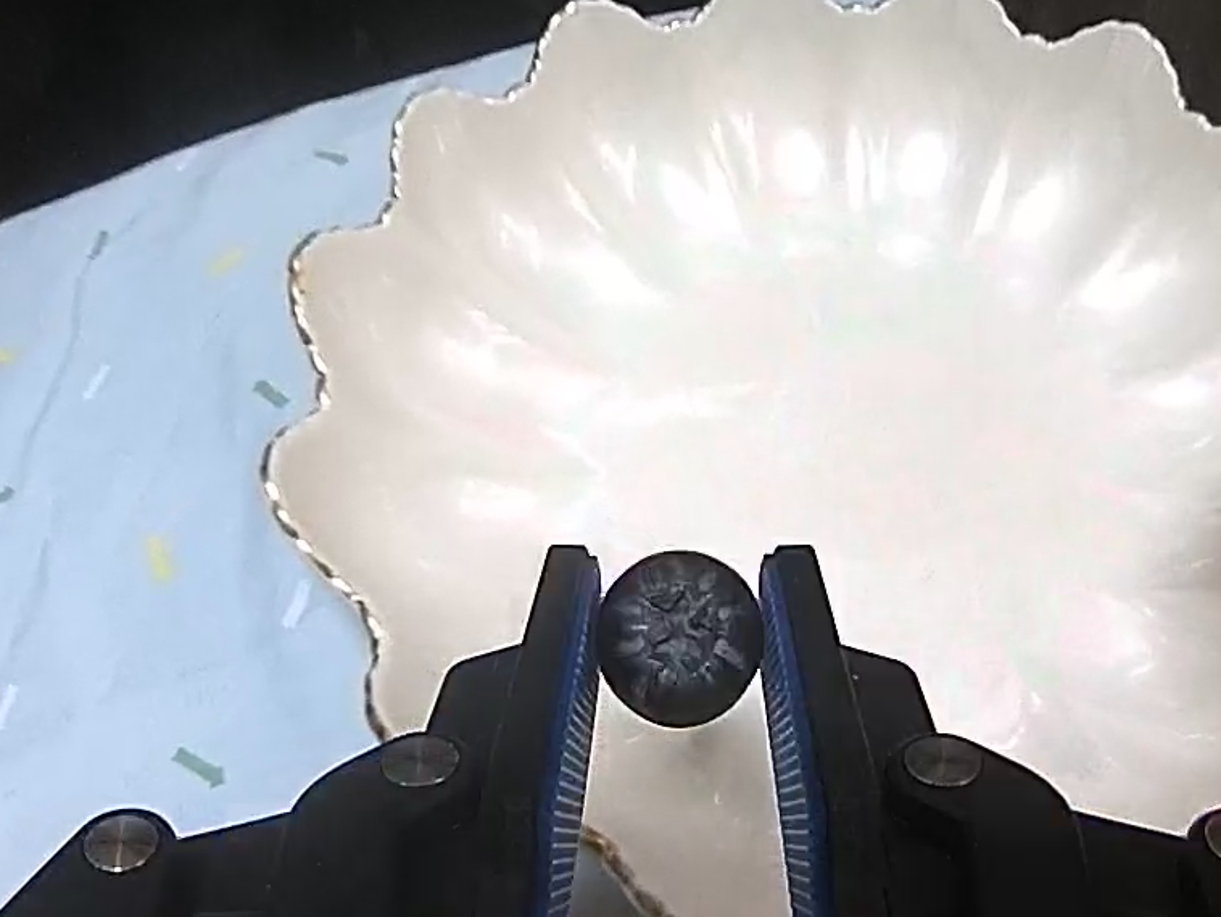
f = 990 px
Can the hand, opened 9 mm, get around the blueberry?
[A] No [B] Yes
[A] No

What is the depth value of the white scalloped bowl?
[A] 208 mm [B] 298 mm [C] 145 mm
[B] 298 mm

